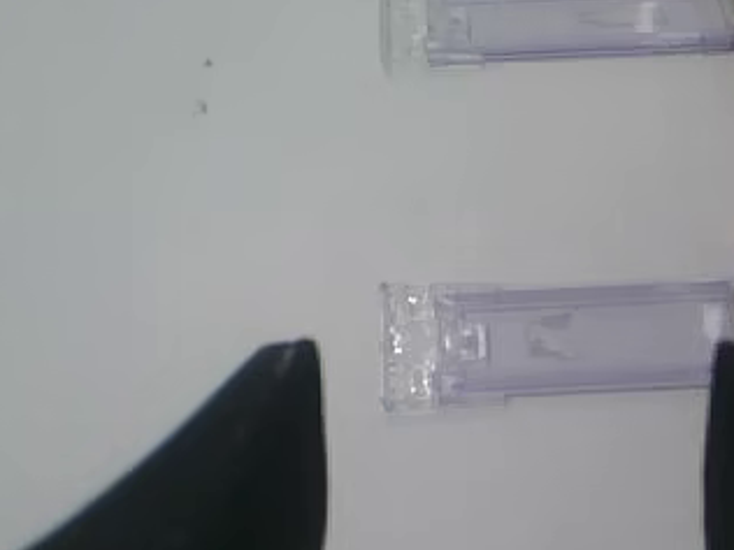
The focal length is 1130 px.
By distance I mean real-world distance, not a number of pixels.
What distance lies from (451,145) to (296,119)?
0.055m

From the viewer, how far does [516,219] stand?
366mm

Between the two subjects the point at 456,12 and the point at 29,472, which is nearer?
the point at 29,472

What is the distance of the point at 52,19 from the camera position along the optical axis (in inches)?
16.79

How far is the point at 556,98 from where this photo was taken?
1.273 ft

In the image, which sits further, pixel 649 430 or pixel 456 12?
pixel 456 12

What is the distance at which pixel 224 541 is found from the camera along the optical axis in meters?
0.089

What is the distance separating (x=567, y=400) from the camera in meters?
0.335

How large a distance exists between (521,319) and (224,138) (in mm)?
122

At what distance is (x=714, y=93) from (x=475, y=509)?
6.53 inches

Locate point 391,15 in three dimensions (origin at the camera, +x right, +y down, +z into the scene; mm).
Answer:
(8, -95, 413)

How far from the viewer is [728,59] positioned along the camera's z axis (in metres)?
0.390

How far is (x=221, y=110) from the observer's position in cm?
39.9

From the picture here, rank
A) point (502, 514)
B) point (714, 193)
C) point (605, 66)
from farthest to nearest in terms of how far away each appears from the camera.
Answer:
point (605, 66)
point (714, 193)
point (502, 514)

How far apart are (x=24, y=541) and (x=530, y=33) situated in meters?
0.227

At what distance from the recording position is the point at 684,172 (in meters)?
0.368

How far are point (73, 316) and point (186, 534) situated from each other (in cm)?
29.2

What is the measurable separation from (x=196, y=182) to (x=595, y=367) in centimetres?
14.5

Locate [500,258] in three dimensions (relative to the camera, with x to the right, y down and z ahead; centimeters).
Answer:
(4.2, -0.5, 36.0)

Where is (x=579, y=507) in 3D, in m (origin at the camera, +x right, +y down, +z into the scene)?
(0.059, 0.064, 0.320)

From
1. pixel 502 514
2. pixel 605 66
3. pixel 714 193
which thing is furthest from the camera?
pixel 605 66

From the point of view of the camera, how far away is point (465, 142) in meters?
0.383

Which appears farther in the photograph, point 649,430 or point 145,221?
point 145,221
